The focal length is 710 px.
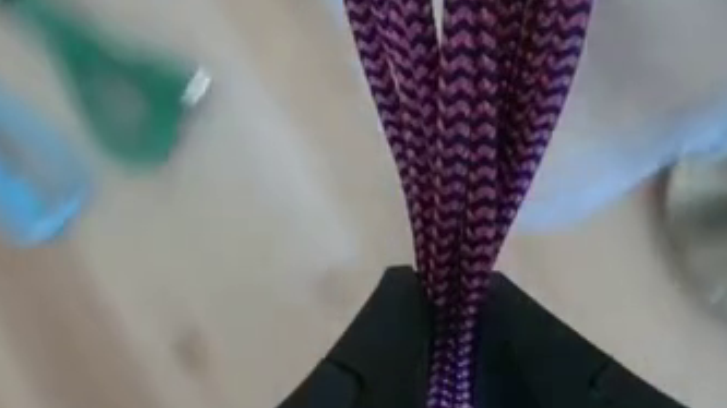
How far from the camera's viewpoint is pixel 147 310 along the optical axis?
0.268 meters

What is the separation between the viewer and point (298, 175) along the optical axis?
0.913 feet

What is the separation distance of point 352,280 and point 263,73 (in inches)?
3.50

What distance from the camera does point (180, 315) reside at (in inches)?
10.57

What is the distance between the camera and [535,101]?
0.084 m

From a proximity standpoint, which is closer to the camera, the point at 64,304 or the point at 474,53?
the point at 474,53

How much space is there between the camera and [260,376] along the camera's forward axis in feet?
0.880

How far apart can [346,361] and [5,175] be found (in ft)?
0.765

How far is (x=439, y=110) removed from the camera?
86 millimetres

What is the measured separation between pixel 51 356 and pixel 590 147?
22.1 centimetres

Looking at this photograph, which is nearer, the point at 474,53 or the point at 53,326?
the point at 474,53

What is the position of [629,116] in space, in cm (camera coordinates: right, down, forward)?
(11.0, -3.6, 28.9)

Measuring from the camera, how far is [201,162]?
27.6cm

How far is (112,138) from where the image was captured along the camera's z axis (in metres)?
0.273

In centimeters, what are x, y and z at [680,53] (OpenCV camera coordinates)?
(13.4, -6.4, 29.5)

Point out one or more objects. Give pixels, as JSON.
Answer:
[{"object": "maroon braided cable", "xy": [466, 25]}]

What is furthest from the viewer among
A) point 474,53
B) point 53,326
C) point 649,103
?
point 649,103

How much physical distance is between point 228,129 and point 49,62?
73mm
